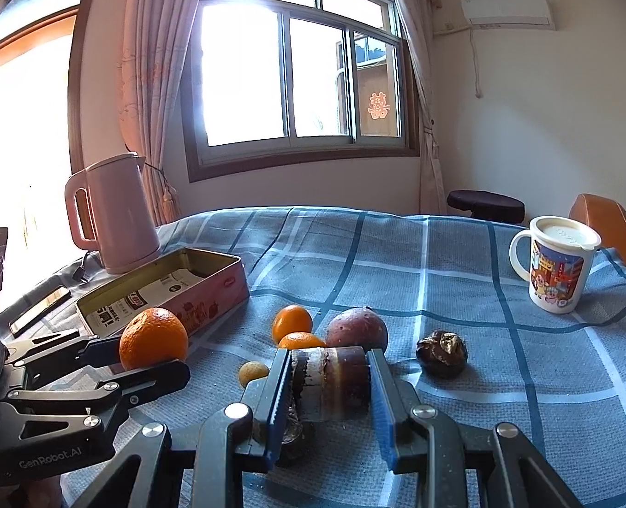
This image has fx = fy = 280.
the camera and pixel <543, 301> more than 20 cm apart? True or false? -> True
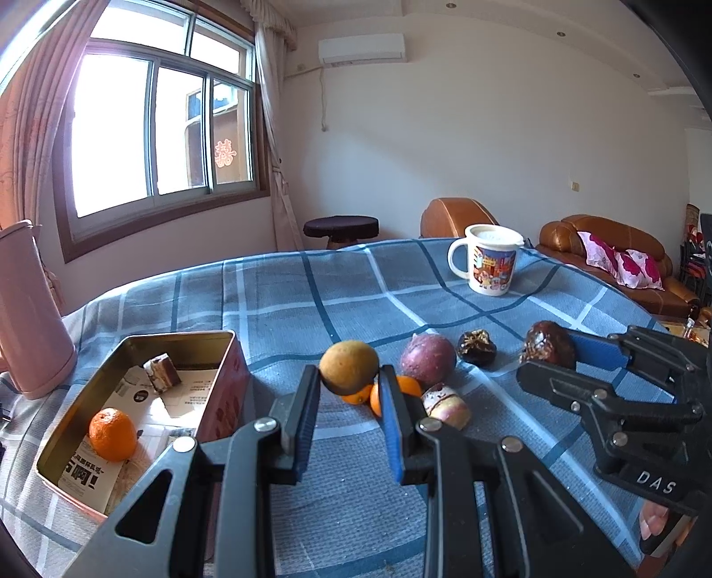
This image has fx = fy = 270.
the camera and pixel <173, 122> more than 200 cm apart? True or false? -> False
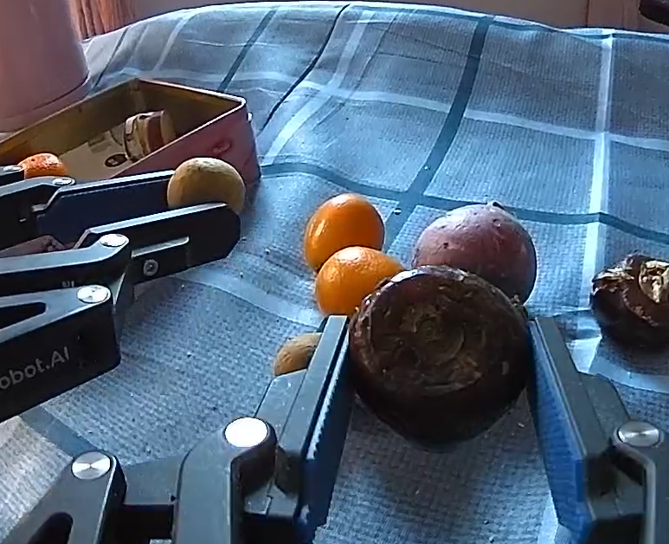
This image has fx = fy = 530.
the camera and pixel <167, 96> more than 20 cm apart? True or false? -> True
